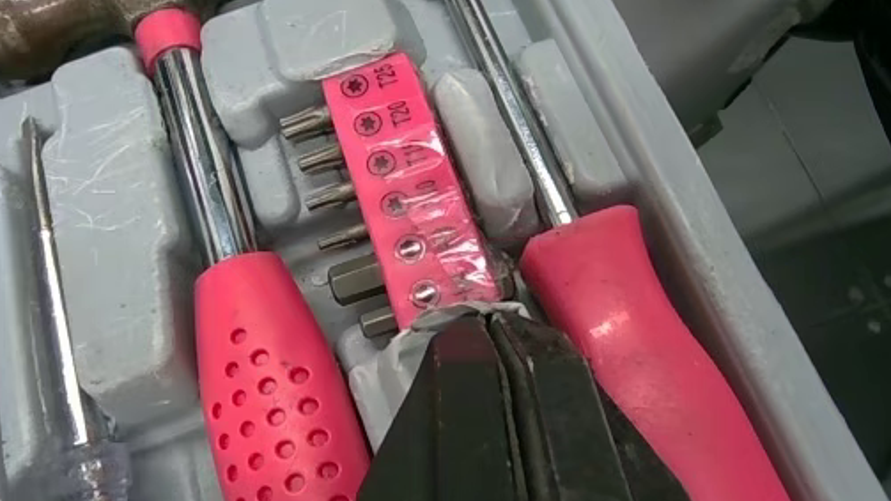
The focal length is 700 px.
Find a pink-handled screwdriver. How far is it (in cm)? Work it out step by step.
Location: (590, 273)
Endpoints: (547, 311), (648, 257)
Size in the image = sqrt((648 - 547)^2 + (311 - 257)^2) = 115 px
Physical size ≈ 1.7 cm
Depth = focal length * physical size / size in the image = 700 * 1.7 / 115 = 10.3 cm
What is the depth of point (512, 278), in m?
0.11
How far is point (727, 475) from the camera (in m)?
0.09
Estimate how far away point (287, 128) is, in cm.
11.8
